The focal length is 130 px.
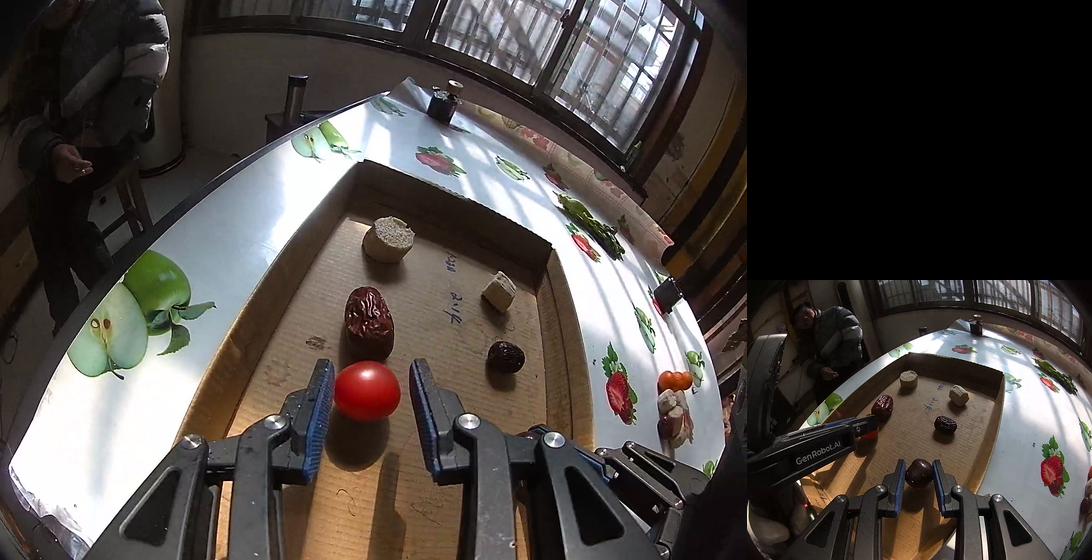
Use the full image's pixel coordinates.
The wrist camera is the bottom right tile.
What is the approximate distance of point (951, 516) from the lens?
0.209ft

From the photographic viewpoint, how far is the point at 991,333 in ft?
1.366

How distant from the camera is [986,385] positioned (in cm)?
20.1

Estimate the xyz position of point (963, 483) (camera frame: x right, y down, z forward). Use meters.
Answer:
(0.048, 0.057, 0.123)

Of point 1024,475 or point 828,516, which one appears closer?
point 828,516

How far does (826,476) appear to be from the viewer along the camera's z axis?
0.486 feet

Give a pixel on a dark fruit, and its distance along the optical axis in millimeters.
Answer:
(919, 475), 104 millimeters

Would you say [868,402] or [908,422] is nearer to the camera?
[908,422]

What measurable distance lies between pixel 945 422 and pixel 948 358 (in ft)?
0.449

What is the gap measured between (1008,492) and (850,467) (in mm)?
193

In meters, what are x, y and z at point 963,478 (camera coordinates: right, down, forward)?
(0.048, 0.052, 0.127)

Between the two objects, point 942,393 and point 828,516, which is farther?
point 942,393

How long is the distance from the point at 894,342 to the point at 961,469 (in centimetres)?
189.3

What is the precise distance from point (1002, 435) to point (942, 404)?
3.82 inches

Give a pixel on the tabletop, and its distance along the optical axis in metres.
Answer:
(1025, 413), 0.161 metres

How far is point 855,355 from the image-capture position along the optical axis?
79.4 centimetres

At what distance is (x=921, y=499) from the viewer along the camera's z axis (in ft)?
0.394

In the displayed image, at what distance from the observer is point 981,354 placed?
290 millimetres

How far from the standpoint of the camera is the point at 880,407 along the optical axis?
17.5 cm
